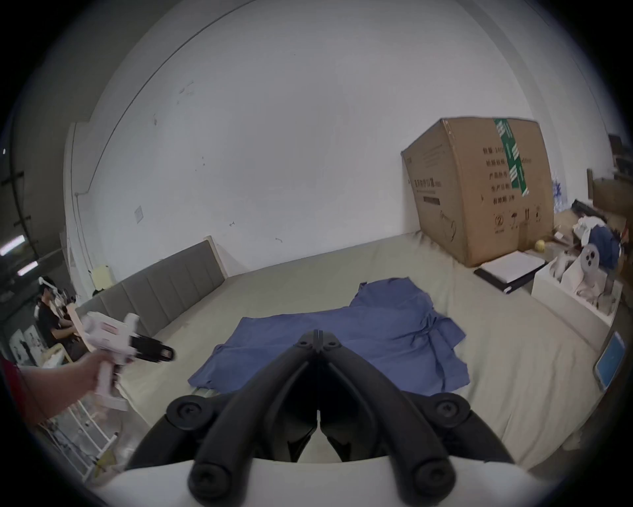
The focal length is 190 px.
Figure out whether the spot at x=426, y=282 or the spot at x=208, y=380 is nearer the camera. The spot at x=208, y=380
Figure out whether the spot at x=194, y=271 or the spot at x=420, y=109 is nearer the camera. The spot at x=420, y=109
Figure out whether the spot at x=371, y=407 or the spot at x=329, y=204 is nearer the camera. The spot at x=371, y=407
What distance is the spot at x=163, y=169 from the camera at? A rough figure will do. 130 cm
